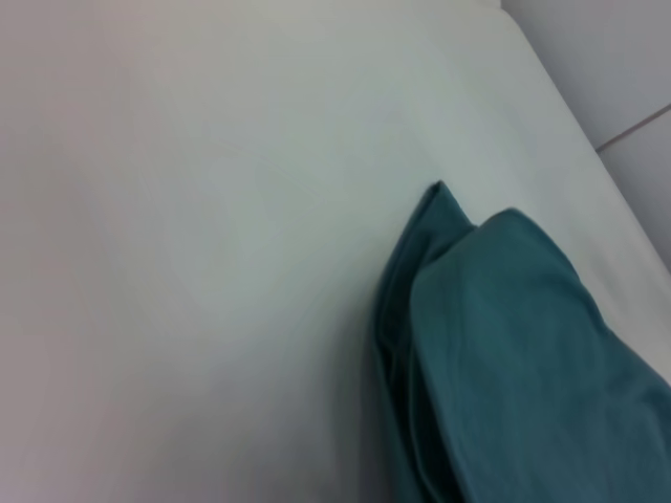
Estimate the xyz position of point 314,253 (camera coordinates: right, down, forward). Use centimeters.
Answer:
(-0.7, -0.1, 29.8)

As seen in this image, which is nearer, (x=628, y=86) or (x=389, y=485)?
(x=389, y=485)

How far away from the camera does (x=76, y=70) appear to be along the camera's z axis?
0.827 ft

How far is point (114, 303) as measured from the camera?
21.4 cm

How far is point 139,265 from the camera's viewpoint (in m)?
0.23

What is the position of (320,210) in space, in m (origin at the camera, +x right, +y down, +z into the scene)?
(-0.004, -0.023, 0.319)

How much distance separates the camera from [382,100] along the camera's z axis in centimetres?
42.4

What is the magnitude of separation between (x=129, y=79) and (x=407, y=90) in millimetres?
239

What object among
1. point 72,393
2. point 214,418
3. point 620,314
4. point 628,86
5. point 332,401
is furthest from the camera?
point 628,86

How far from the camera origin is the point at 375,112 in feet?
1.34

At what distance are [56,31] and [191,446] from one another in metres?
0.17

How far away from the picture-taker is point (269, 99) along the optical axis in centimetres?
33.4

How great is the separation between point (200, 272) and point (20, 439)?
90 mm

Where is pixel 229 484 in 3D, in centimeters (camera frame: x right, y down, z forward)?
(-3.2, 7.5, 21.0)

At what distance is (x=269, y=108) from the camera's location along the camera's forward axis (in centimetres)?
33.1

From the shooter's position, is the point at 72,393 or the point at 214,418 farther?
the point at 214,418

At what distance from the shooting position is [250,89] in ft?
1.07

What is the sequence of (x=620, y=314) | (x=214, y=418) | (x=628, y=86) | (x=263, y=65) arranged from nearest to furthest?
1. (x=214, y=418)
2. (x=263, y=65)
3. (x=620, y=314)
4. (x=628, y=86)

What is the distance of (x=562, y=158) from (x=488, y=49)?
13.0 centimetres

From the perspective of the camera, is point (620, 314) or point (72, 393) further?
point (620, 314)

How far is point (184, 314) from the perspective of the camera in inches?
9.03

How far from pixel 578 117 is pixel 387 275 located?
1.786 ft

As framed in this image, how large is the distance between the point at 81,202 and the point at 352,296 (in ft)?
0.43
